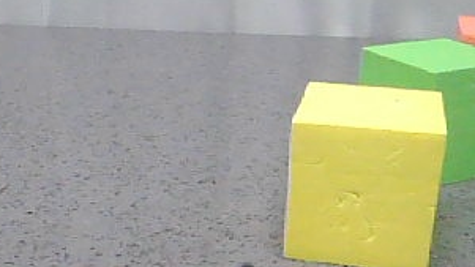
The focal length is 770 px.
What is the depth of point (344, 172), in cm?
30.9
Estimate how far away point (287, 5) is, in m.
0.739
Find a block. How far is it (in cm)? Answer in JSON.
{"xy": [366, 149], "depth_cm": 30.3}
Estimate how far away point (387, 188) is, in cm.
30.8
